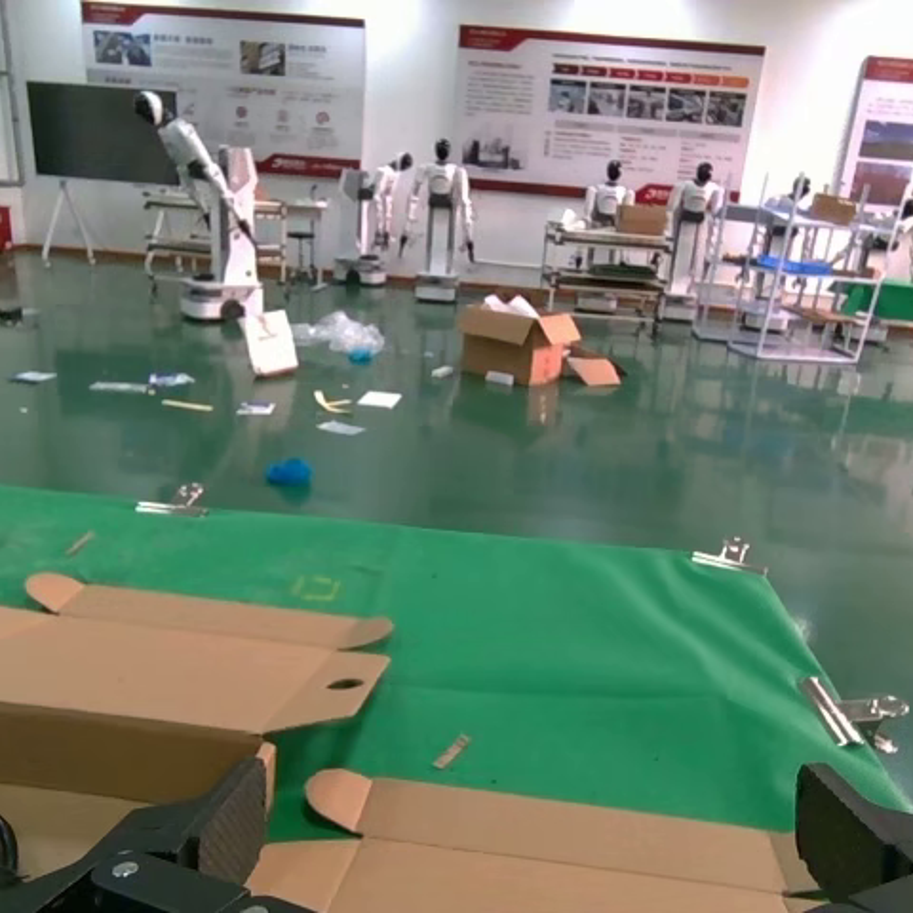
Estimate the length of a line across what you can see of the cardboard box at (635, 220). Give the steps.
Physical size ≈ 37.8 cm
Edge pixels: (617, 220), (664, 220)
Size in the image = 664 - 617 = 47 px
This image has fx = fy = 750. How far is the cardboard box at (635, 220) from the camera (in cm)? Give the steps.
Depth = focal length × physical size / size in the image = 750 × 37.8 / 47 = 603.2 cm
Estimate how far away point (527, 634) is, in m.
0.624
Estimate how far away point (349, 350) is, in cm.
470.4
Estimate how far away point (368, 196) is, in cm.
629.1
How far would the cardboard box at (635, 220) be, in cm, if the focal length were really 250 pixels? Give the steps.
Depth = focal length × physical size / size in the image = 250 × 37.8 / 47 = 201.1 cm
